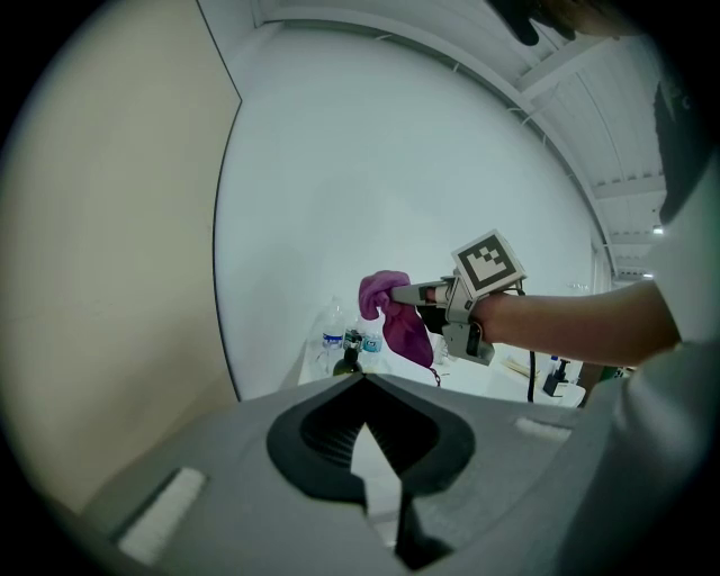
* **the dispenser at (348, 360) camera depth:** 31.1 centimetres
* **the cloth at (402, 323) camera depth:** 28.2 centimetres
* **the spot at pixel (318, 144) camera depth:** 52.0 centimetres
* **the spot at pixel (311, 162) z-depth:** 52.2 centimetres
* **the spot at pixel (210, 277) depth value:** 46.2 centimetres
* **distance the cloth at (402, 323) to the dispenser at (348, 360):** 12.7 centimetres
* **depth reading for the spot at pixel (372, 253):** 58.7 centimetres
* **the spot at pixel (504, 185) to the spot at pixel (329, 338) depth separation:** 20.9 centimetres
